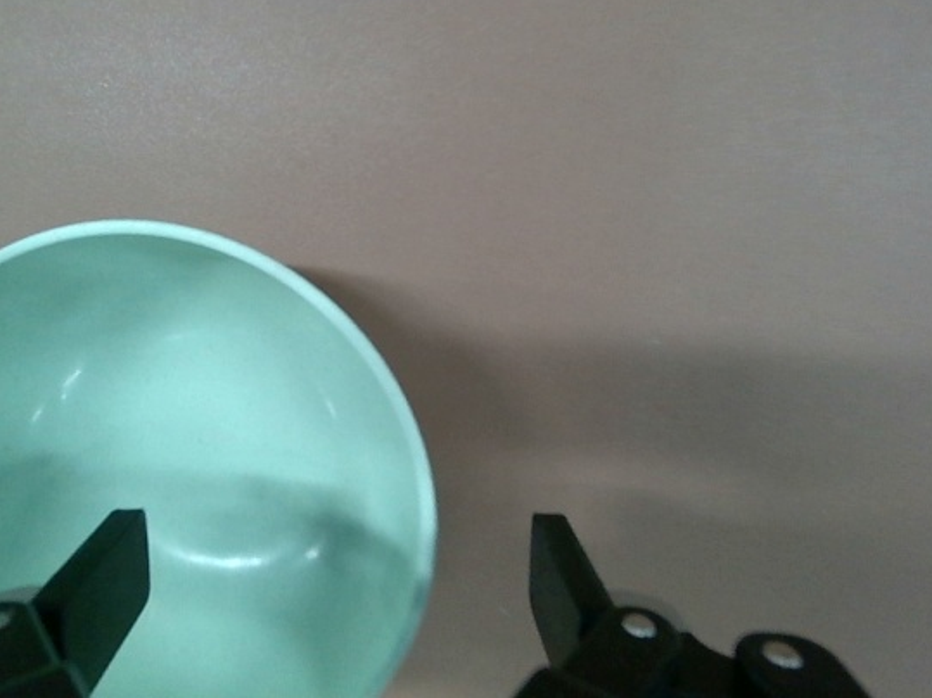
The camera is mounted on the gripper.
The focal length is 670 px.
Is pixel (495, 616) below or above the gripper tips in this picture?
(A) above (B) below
B
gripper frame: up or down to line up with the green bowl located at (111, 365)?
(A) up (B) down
A
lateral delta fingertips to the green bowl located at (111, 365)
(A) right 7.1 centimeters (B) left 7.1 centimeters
B
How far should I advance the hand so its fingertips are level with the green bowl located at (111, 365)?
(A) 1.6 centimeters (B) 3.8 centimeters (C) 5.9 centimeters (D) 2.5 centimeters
B
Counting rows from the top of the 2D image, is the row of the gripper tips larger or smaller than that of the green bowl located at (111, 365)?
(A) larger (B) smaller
A
